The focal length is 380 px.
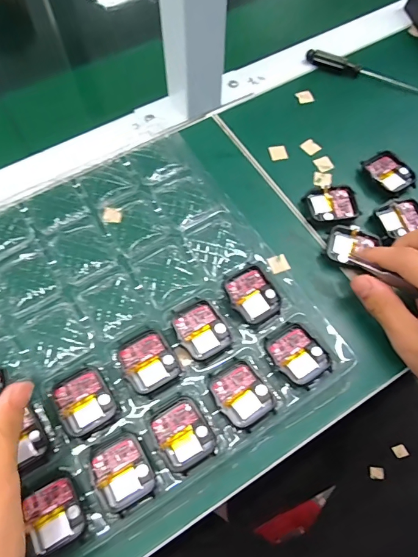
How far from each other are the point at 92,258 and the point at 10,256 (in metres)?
0.068

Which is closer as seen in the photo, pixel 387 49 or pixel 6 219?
pixel 6 219

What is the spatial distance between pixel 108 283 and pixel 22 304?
69 mm

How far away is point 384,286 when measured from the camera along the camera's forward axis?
0.279m

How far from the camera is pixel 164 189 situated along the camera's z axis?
1.135ft

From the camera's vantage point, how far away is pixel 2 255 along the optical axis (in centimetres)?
31.6

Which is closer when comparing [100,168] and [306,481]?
[100,168]

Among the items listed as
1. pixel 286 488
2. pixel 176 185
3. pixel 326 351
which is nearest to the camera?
pixel 326 351

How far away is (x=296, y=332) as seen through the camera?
28.8 centimetres

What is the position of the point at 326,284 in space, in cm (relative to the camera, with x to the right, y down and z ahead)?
(9.8, 0.6, 31.6)

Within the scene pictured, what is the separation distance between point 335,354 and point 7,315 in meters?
0.253

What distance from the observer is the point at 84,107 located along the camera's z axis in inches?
32.99

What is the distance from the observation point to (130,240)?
324 millimetres

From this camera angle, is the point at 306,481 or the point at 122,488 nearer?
the point at 122,488

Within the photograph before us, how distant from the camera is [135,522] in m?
0.234

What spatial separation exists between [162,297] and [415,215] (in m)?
0.233

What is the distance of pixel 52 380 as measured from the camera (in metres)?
0.271

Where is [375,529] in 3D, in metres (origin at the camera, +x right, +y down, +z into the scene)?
(0.201, 0.303, 0.434)

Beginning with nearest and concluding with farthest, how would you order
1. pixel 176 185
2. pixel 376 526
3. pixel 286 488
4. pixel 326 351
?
pixel 326 351 → pixel 176 185 → pixel 376 526 → pixel 286 488

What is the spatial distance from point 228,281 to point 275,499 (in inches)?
13.51

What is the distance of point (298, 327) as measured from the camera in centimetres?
29.1

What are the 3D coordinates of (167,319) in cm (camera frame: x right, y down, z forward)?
(-3.2, 3.1, 28.5)

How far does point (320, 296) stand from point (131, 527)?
8.55 inches
